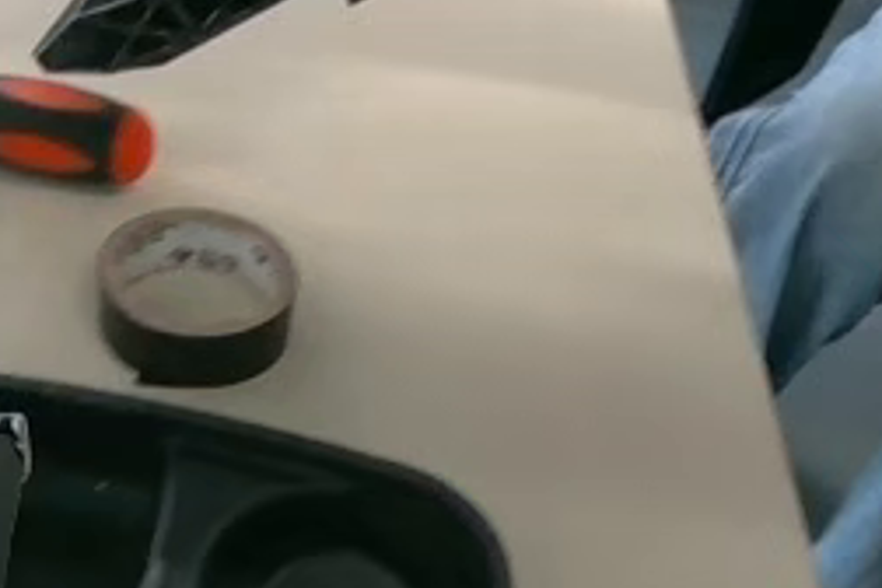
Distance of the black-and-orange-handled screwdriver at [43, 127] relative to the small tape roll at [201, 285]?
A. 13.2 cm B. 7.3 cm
B. 7.3 cm
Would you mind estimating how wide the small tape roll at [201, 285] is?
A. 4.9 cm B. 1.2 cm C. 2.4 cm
A. 4.9 cm
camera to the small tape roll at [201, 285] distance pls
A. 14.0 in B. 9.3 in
A. 14.0 in
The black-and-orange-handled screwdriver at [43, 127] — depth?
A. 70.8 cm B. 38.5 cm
B. 38.5 cm
